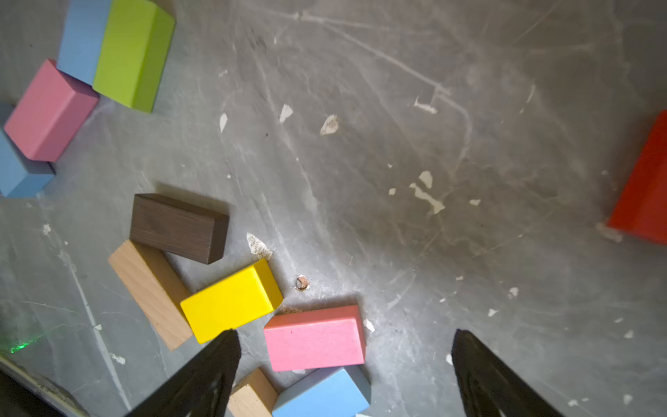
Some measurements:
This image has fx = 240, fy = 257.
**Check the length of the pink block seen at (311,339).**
6.3 cm

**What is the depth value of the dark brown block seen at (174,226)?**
15.3 cm

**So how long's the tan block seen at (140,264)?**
7.6 cm

